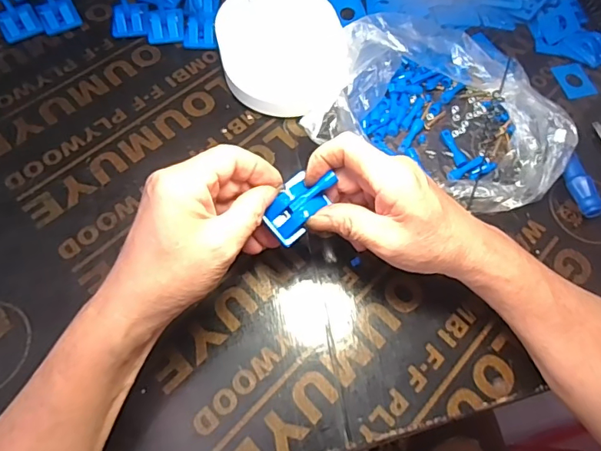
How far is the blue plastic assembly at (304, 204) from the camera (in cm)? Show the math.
Opposite edges: (332, 171), (276, 239)
Actual size ≈ 6.0 cm
Apparent size = √((332 − 276)² + (239 − 171)²) = 88 px
Focal length ≈ 490 px
Depth = focal length × actual size ÷ apparent size = 490 × 6.0 ÷ 88 = 33.4 cm
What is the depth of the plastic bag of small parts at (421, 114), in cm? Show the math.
Opposite edges: (344, 35), (577, 137)
Actual size ≈ 22.9 cm
Apparent size = √((577 − 344)² + (137 − 35)²) = 254 px
Depth = focal length × actual size ÷ apparent size = 490 × 22.9 ÷ 254 = 44.2 cm
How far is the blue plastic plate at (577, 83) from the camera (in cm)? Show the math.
Opposite edges: (551, 68), (597, 94)
Actual size ≈ 5.3 cm
Apparent size = √((597 − 551)² + (94 − 68)²) = 53 px
Depth = focal length × actual size ÷ apparent size = 490 × 5.3 ÷ 53 = 49.0 cm
